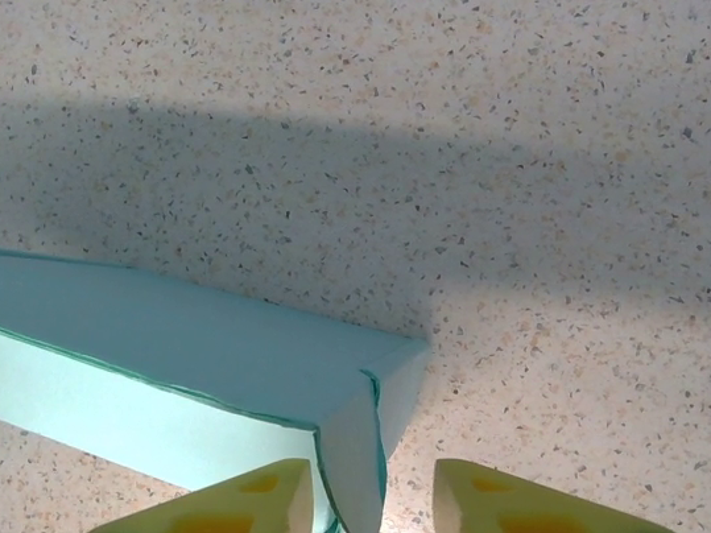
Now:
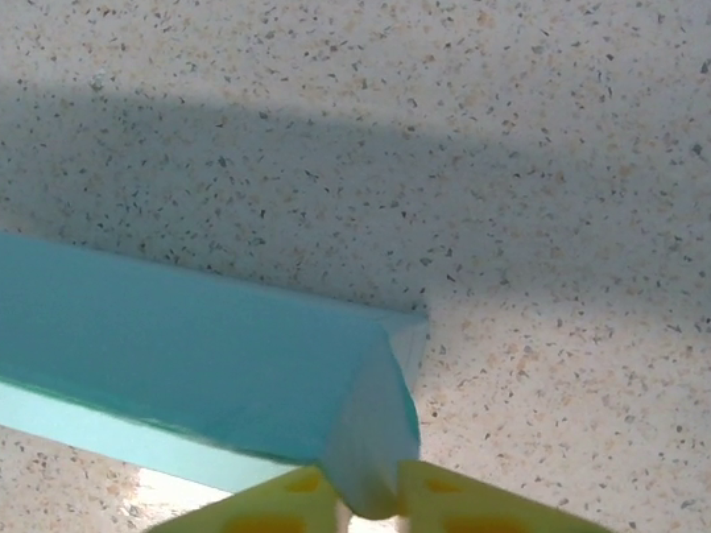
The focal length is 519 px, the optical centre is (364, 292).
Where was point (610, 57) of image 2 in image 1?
[600, 54]
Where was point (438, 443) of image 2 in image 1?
[460, 419]
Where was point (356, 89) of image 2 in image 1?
[369, 96]
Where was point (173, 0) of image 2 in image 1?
[199, 28]
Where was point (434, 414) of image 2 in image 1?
[455, 392]
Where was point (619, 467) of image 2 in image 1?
[632, 433]
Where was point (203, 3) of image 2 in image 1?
[226, 28]
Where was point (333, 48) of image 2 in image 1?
[345, 61]
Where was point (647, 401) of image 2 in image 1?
[655, 369]
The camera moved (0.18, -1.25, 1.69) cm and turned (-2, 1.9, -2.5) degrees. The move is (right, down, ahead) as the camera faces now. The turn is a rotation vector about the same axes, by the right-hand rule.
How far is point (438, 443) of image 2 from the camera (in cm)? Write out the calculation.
Match in image 1: (460, 419)
Lens distortion: small
With the camera's turn undone = (460, 419) rotated by (2, -1.9, 2.5) degrees = (436, 403)
Disparity in y = 403 − 443 = -40 px
Pixels from centre = 403 − 292 = 111 px
Depth = (focal length × move down − pixels from centre × move ahead) ÷ disparity = (519 × (-1.25) − 111 × 1.69) ÷ (-40) = (-648.75 − 187.59) ÷ (-40) = -836.34 ÷ (-40) = 20.9 cm
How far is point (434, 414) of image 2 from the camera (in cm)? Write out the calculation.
Match in image 1: (455, 392)
Lens distortion: small
With the camera's turn undone = (455, 392) rotated by (2, -1.9, 2.5) degrees = (433, 376)
Disparity in y = 376 − 414 = -38 px
Pixels from centre = 376 − 292 = 84 px
Depth = (focal length × move down − pixels from centre × move ahead) ÷ disparity = (519 × (-1.25) − 84 × 1.69) ÷ (-38) = (-648.75 − 141.96) ÷ (-38) = -790.71 ÷ (-38) = 20.8 cm
